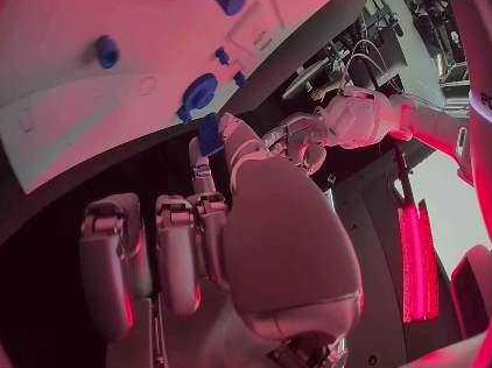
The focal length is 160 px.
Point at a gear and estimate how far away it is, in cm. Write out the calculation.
Position in the image: (201, 93)
Endpoints: (178, 115), (216, 78)
Apparent size = sqrt((216 - 178)**2 + (115 - 78)**2) = 53 px
True size ~ 7.6 cm
Distance from the camera = focal length * true size / apparent size = 160 * 7.6 / 53 = 22.9 cm
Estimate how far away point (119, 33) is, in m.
0.07
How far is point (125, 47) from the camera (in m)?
0.08
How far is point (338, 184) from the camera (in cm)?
264.1
